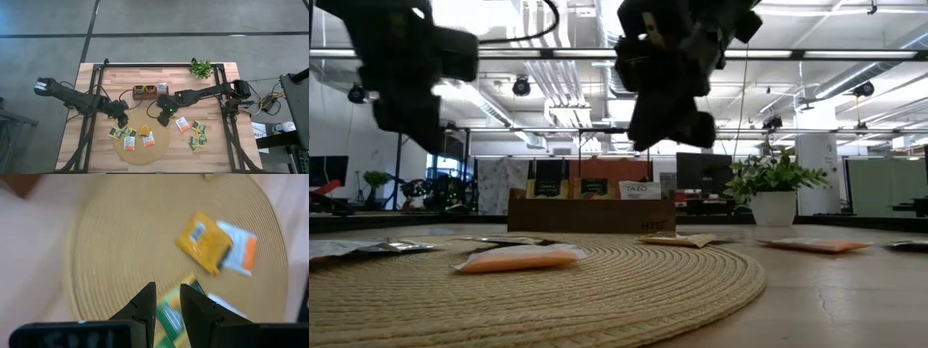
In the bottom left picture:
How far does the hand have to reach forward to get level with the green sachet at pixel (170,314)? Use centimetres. 7.1 cm
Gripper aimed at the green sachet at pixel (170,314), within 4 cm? no
